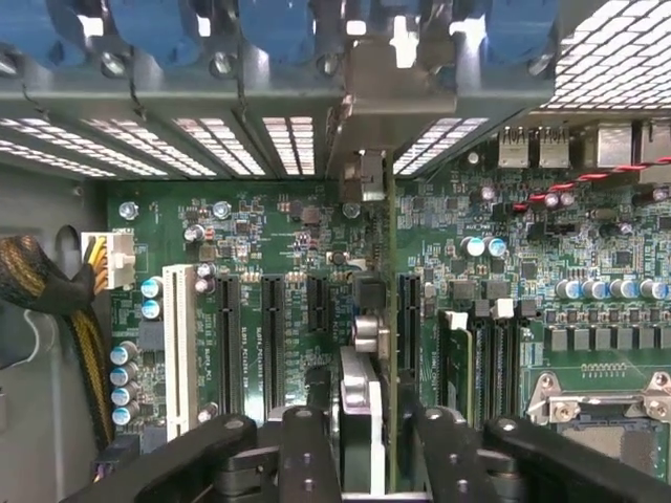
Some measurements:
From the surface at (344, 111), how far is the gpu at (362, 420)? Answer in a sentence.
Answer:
I'd say 3.4 in.
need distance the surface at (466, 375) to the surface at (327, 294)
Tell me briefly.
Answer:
~2.7 in
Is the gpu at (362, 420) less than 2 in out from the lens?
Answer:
No.
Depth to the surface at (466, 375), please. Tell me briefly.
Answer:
Close to 6.5 in.
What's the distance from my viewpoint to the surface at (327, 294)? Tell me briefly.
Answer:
7.4 in, roughly.
